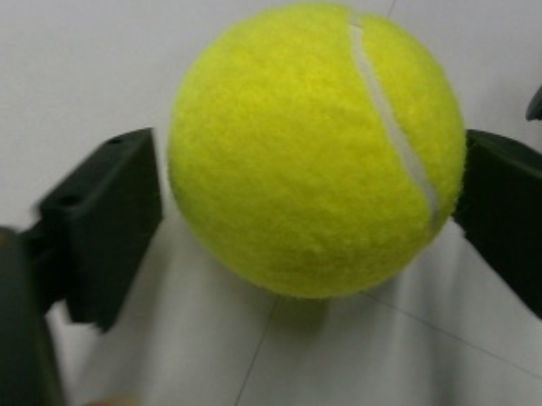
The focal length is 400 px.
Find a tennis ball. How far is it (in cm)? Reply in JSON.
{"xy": [317, 130], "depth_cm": 6.4}
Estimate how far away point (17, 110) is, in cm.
11.8
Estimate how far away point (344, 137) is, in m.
0.064
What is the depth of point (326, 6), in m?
0.074
